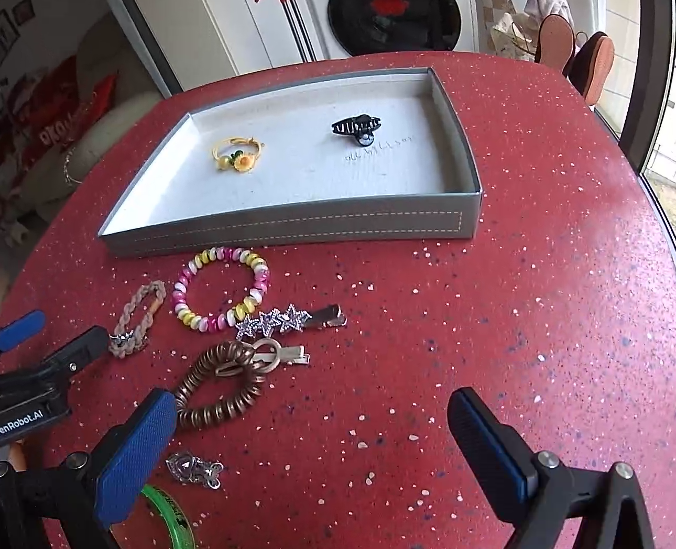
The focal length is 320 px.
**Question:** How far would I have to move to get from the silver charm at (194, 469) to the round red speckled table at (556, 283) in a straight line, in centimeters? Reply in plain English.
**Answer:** The direct distance between the silver charm at (194, 469) and the round red speckled table at (556, 283) works out to 22.3 cm.

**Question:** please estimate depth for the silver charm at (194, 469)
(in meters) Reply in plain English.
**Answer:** Seen from the camera, the silver charm at (194, 469) lies at a depth of 0.131 m.

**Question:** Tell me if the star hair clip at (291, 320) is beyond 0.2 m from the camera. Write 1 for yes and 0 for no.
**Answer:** 0

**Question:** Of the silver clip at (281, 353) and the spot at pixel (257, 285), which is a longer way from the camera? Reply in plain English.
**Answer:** Of the silver clip at (281, 353) and the spot at pixel (257, 285), the one sitting further away is the spot at pixel (257, 285).

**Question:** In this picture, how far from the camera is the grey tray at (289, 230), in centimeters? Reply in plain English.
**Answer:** The depth of the grey tray at (289, 230) is 19.9 cm.

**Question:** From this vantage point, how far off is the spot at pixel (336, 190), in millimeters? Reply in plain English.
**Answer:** Relative to the camera, the spot at pixel (336, 190) sits at a depth of 228 mm.

